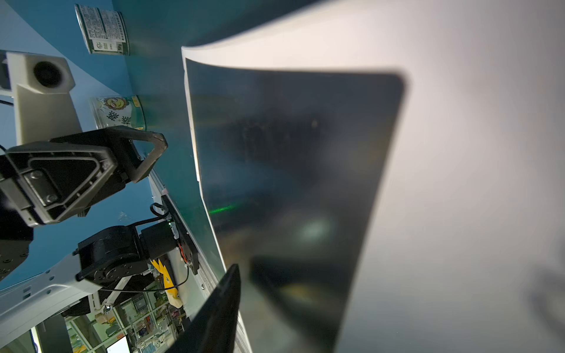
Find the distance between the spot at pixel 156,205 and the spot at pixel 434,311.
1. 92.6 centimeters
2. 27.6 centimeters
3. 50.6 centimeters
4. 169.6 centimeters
3. 50.6 centimeters
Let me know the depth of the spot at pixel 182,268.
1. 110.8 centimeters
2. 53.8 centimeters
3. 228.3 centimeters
2. 53.8 centimeters
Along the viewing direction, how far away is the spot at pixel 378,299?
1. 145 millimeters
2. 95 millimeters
2. 95 millimeters
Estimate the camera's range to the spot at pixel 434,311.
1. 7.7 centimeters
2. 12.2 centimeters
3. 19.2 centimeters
1. 7.7 centimeters
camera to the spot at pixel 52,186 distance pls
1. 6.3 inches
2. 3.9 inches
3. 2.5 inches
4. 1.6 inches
1. 6.3 inches
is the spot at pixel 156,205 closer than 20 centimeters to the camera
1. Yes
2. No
2. No
